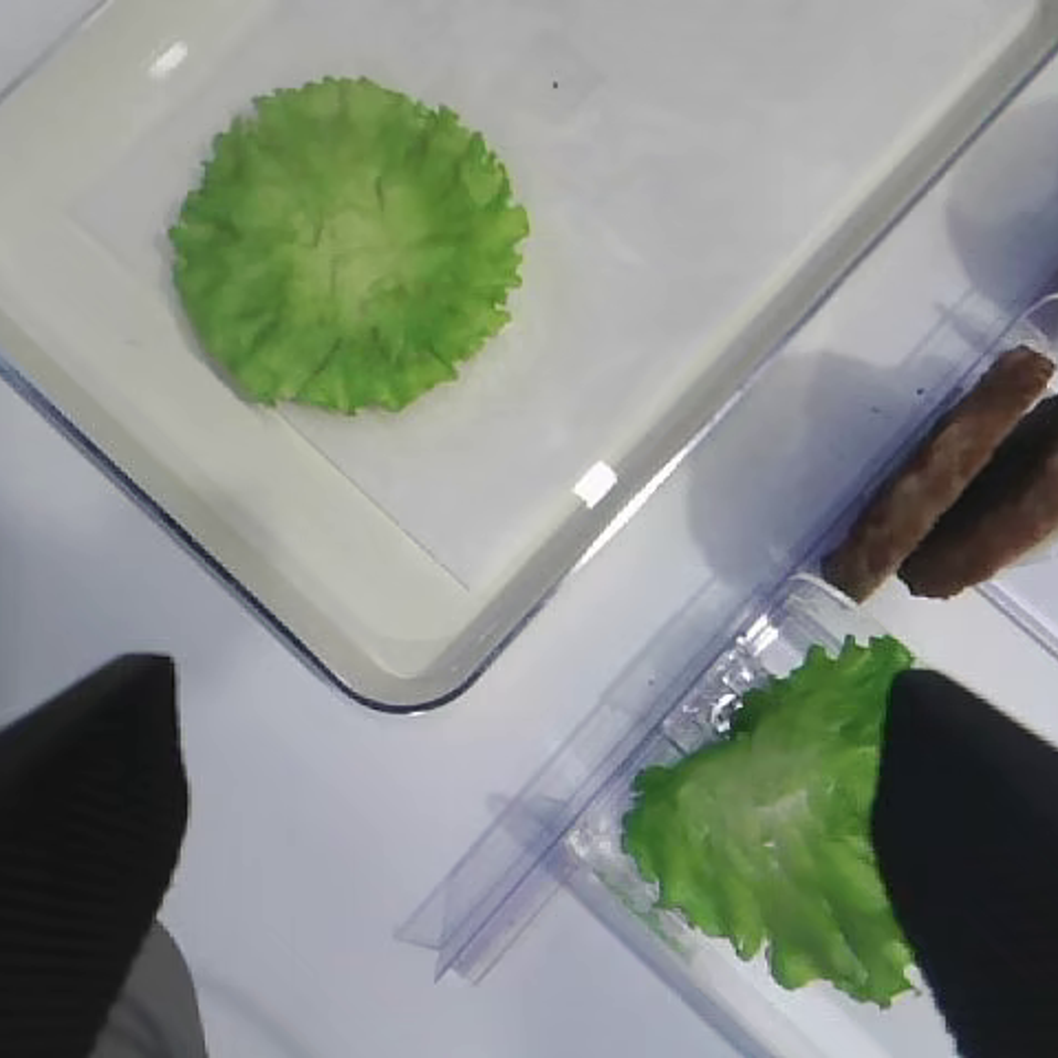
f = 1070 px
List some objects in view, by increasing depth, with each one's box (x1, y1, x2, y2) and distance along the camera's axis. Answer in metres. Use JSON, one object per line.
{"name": "brown burger patty", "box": [822, 346, 1054, 602], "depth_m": 0.276}
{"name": "green lettuce leaf", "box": [624, 637, 913, 1005], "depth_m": 0.298}
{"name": "green lettuce leaf", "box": [170, 79, 529, 412], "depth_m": 0.362}

